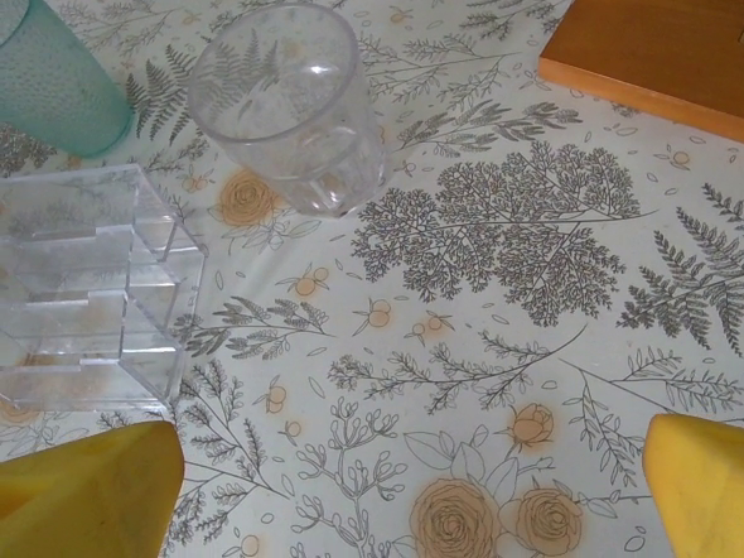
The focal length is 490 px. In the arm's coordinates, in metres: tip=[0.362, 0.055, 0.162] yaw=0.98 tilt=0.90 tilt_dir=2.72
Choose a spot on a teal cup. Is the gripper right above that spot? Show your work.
Teal cup: pixel (59, 97)
Spot straight below the gripper: (478, 470)
Offset right in the image ~ -0.234 m
Offset up in the image ~ 0.212 m
Image right, in the arm's axes = (cos(yaw), sin(yaw)) = (cos(0.98), sin(0.98)) = (0.557, 0.830)
Image up, in the arm's axes = (-sin(yaw), cos(yaw)) = (-0.830, 0.557)
Move = offset right * image right + offset up * image up = -0.234 * (0.557, 0.830) + 0.212 * (-0.830, 0.557) = (-0.306, -0.076) m
Goal = tip + move = (0.362, 0.055) + (-0.306, -0.076) = (0.056, -0.021) m
Distance to move = sqrt((-0.306)**2 + (-0.076)**2) = 0.315 m
Lined up (within 0.02 m)? 0.315 >= 0.02, so no
